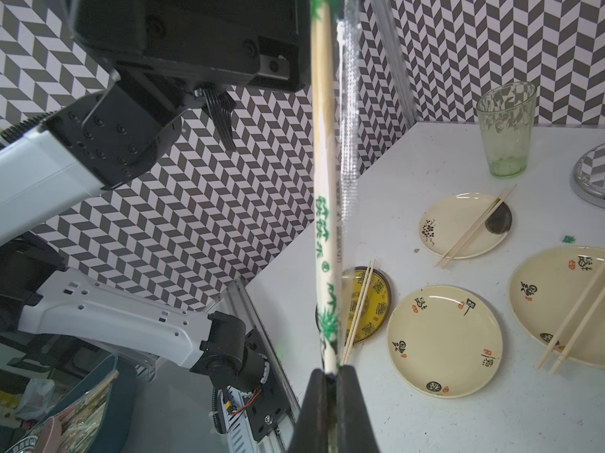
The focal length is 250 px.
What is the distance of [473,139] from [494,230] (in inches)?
11.77

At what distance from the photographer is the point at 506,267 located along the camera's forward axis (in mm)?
368

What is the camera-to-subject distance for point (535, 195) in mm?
423

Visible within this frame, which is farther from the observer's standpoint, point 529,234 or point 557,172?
point 557,172

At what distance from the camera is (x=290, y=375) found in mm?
433

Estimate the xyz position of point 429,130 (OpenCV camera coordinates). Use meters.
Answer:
(0.373, -0.262, 0.725)

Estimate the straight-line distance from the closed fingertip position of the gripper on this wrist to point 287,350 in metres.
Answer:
0.412

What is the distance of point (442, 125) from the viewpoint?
71.2cm

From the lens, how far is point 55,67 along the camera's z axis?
0.454 meters

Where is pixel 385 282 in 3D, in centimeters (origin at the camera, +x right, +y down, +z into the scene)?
(15.1, 9.5, 44.6)

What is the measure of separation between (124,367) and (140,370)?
42mm

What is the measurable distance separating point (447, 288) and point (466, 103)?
49.5 centimetres

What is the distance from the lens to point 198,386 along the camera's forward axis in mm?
517

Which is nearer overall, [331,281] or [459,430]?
[331,281]

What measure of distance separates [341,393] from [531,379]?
1.129 ft

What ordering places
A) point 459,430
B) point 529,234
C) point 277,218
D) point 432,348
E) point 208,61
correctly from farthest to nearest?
point 277,218 > point 529,234 > point 432,348 > point 459,430 > point 208,61

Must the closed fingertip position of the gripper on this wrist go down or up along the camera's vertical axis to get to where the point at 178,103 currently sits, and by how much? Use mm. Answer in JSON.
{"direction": "up", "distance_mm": 143}

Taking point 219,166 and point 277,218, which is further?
point 277,218

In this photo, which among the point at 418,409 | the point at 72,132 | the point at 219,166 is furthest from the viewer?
the point at 219,166

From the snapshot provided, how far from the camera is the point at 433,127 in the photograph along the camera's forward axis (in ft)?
2.379

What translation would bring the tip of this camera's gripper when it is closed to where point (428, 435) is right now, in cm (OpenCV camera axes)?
(14.4, 18.2, 19.4)

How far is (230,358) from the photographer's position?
1.265ft

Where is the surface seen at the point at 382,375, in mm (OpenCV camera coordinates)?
(118, 204, 357)

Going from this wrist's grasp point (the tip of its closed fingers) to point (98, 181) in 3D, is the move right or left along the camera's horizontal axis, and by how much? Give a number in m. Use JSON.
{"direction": "left", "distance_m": 0.172}

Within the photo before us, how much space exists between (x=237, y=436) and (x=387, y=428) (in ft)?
0.803

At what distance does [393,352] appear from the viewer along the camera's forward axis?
362mm

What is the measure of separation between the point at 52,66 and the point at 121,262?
347 millimetres
